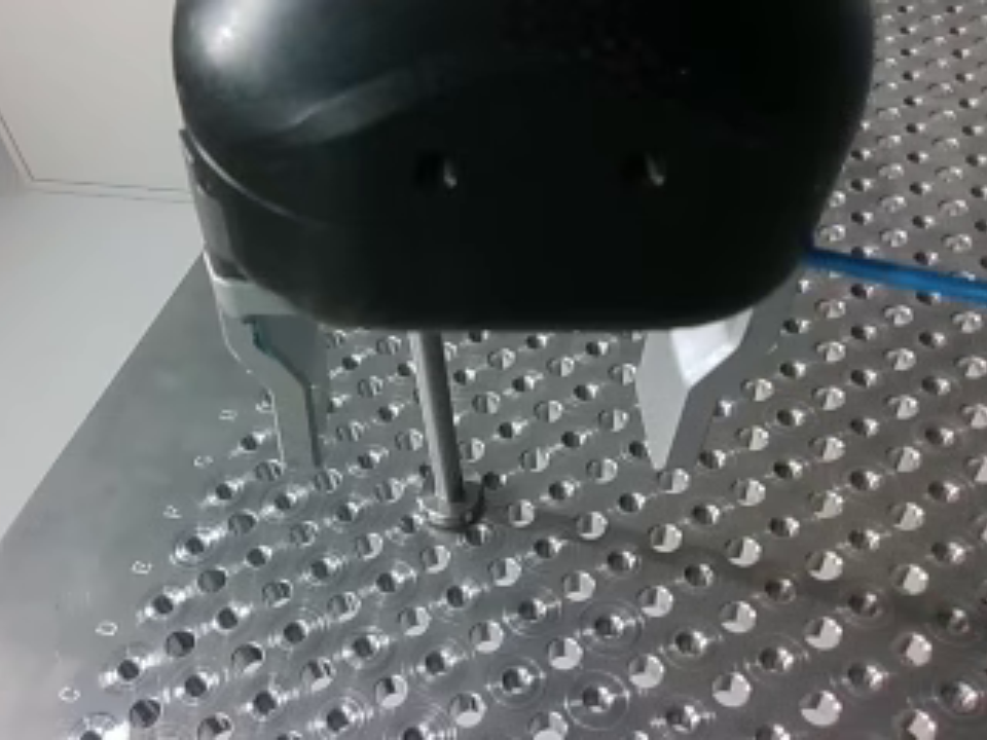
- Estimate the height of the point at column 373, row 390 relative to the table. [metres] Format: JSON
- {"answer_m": 0.000}
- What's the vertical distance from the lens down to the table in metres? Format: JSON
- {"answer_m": 0.221}
